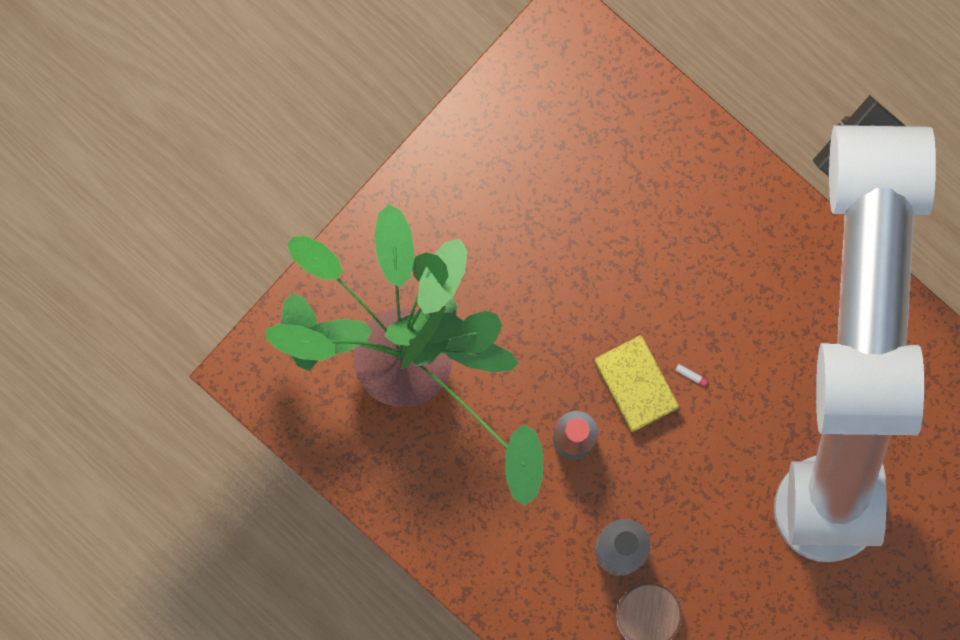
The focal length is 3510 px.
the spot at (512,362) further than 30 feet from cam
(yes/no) no
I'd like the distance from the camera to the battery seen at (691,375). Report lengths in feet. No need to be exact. I'd say 15 feet.
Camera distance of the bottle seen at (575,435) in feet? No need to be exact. Looks like 15 feet.
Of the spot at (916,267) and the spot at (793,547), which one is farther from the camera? The farther one is the spot at (916,267).
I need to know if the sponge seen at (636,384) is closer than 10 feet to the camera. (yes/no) no
